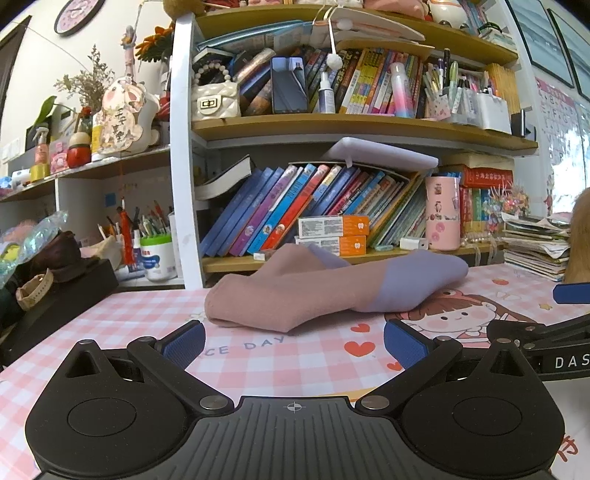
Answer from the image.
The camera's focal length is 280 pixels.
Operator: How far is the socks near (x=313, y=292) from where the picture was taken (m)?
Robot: about 0.334 metres
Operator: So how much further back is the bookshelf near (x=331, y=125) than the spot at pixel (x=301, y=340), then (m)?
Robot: about 0.219 metres
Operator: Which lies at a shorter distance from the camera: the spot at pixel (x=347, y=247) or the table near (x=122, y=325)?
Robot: the table near (x=122, y=325)
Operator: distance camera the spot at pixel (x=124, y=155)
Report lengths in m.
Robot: about 0.501 metres
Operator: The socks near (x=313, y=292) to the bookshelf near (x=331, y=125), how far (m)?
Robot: about 0.379 metres
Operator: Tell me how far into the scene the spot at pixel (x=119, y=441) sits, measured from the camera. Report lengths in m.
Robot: about 0.039 metres
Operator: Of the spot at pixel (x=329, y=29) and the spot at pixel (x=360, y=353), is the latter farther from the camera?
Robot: no
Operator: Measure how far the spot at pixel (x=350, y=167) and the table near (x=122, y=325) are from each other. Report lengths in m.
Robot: about 0.547 metres
